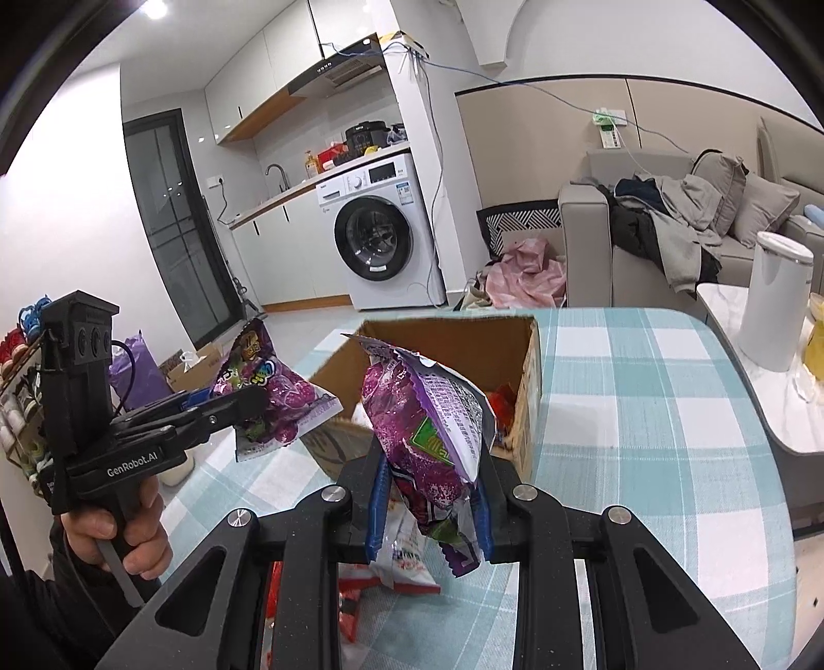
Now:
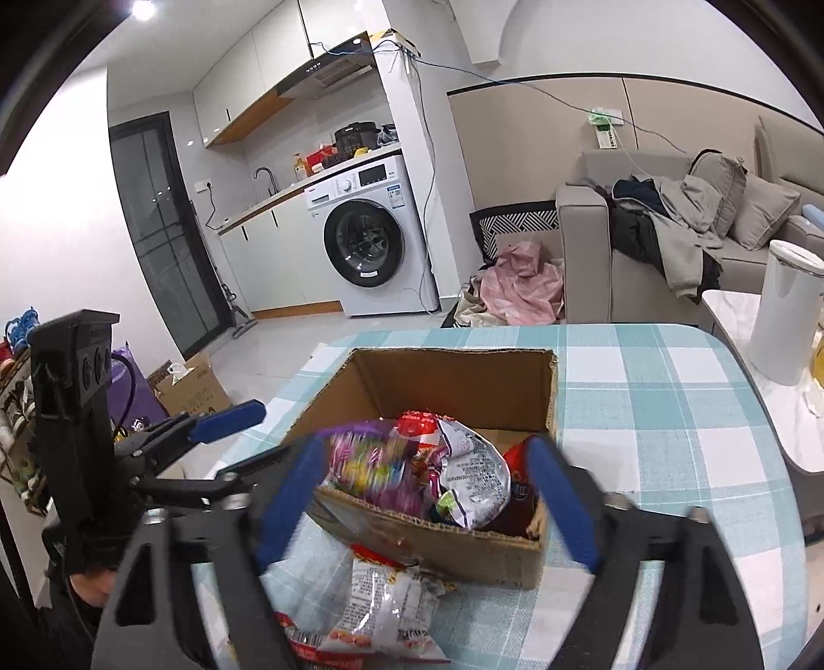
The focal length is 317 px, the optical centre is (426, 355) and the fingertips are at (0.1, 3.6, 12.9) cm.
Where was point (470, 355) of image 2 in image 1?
[464, 322]
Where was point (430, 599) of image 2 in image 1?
[422, 526]
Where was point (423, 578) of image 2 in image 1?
[415, 508]
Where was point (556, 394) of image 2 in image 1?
[540, 358]
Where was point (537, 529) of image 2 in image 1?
[511, 441]
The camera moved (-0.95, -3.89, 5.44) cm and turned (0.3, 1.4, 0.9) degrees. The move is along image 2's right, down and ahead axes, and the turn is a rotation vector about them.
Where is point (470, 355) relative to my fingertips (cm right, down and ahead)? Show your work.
Match in image 1: (464, 322)
Lens distortion: small
Without the rotation = (464, 322) rotated by (-0.3, -1.4, -0.9) degrees = (456, 323)
Parallax in y = 323 - 355 = -32 px
Pixels from centre = 323 - 355 = -32 px
Depth = (focal length · move down - pixels from centre · move ahead) / parallax = (317 · (-3.89) - (-32) · 5.44) / (-32) = (-1233.13 - (-174.08)) / (-32) = -1059.05 / (-32) = 33.1 cm
Right of the camera = (x - centre x) · depth / focal length = (470 - 426) · 33.1 / 317 = 4.6 cm
Down from the camera = (y - centre y) · depth / focal length = (355 - 355) · 33.1 / 317 = 0.0 cm
From the fingertips = (right, down, depth) - fingertips = (4.6, 0.0, 33.1) - (0.1, 3.6, 12.9) = (4.5, -3.6, 20.2) cm
Between the fingers? no
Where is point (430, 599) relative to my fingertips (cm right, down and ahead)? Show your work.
Match in image 1: (422, 526)
Lens distortion: too large to triangulate
Estimated depth ≈ 19.2 cm
Right of the camera ≈ 0.4 cm
Down from the camera ≈ 19.0 cm
From the fingertips = (right, down, depth) - fingertips = (0.4, 19.0, 19.2) - (0.1, 3.6, 12.9) = (0.3, 15.4, 6.3) cm
Between the fingers? no
